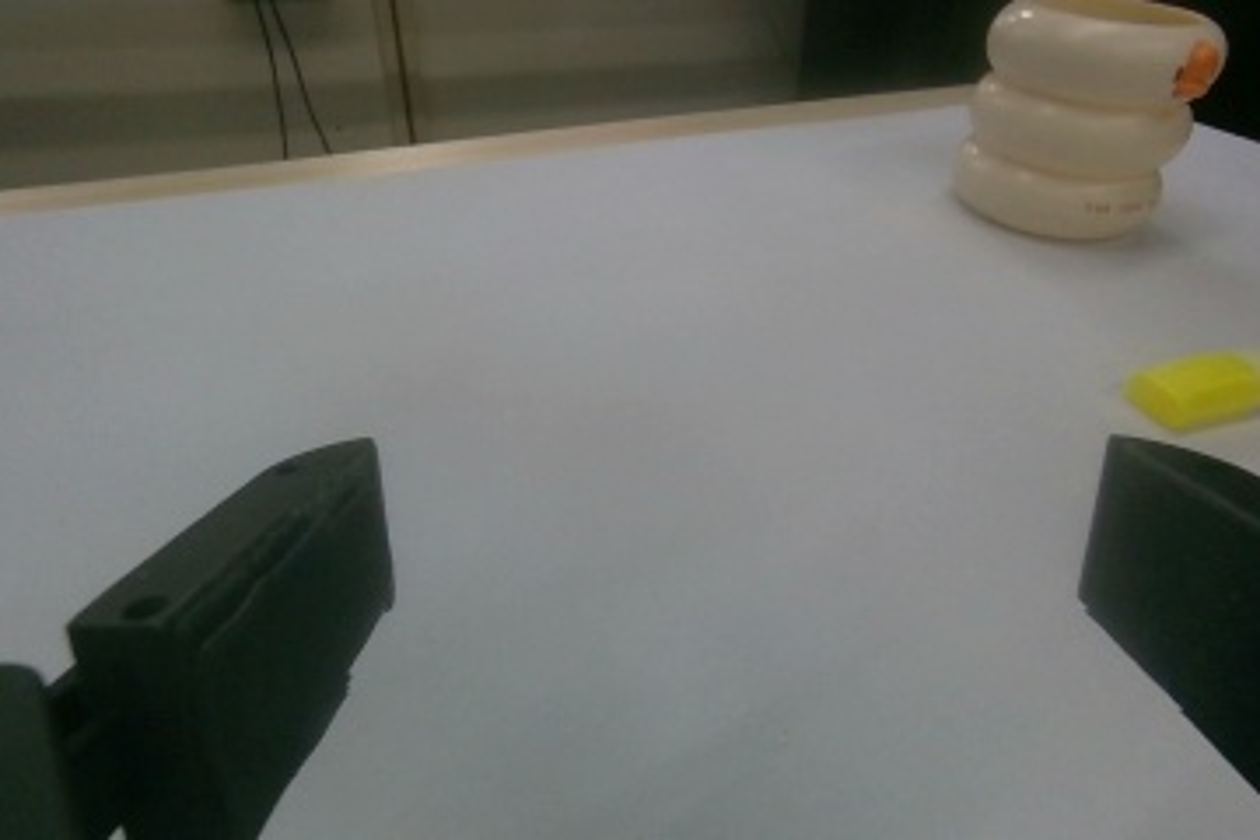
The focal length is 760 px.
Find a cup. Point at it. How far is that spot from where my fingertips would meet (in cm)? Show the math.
Where the fingertips would meet: at (727, 470), depth ≈ 11.4 cm
Cup: at (1083, 113), depth ≈ 34.3 cm
Forward = object depth - fingertip depth = 34.3 - 11.4 = 22.9 cm
Right of the fingertips ≈ 18.2 cm
Down from the fingertips ≈ -14.7 cm
Straight-line distance = √(forward² + right² + down²) = √(22.9² + 18.2² + (-14.7)²) = 32.7 cm
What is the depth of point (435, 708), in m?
0.168
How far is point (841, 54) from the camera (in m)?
1.553
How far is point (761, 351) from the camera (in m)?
0.285
